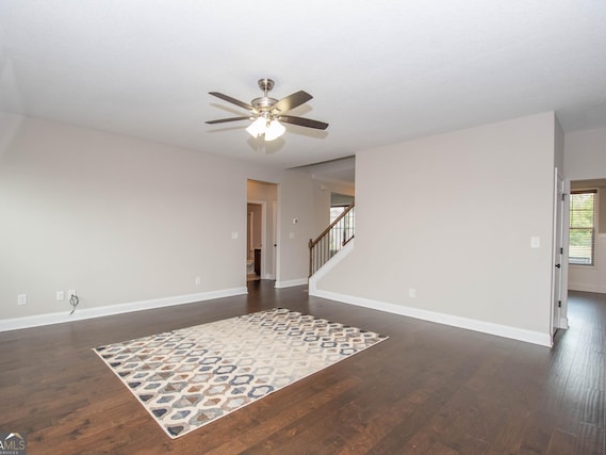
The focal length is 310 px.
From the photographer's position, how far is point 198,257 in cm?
584

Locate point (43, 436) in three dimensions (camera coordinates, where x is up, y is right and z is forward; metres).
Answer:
(-1.34, -1.67, 2.00)

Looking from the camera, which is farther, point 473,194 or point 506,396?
point 473,194

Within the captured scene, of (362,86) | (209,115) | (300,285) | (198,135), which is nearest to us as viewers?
(362,86)

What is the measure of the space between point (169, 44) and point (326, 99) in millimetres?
1644

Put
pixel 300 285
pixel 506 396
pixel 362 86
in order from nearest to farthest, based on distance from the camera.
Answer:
pixel 506 396
pixel 362 86
pixel 300 285

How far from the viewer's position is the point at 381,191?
5447 millimetres

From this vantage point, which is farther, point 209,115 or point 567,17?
point 209,115

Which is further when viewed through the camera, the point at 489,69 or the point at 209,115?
the point at 209,115

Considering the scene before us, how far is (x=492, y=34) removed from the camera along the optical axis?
230 centimetres

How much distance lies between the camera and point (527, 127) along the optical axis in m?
3.95

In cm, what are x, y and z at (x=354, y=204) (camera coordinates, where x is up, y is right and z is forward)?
(45, 98, 606)

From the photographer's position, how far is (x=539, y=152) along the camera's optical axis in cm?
387

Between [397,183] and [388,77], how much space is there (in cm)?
251

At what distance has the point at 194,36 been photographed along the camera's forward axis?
2.34 metres

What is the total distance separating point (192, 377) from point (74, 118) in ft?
12.2

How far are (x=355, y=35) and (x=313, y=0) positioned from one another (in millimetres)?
471

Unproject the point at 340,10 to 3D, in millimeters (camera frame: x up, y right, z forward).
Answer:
(1422, 243, 2062)

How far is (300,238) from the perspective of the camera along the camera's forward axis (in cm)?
777

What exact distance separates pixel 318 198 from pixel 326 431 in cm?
652

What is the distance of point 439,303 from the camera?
4.71 meters

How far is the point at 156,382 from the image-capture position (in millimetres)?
2736

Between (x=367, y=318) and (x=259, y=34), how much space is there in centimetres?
399
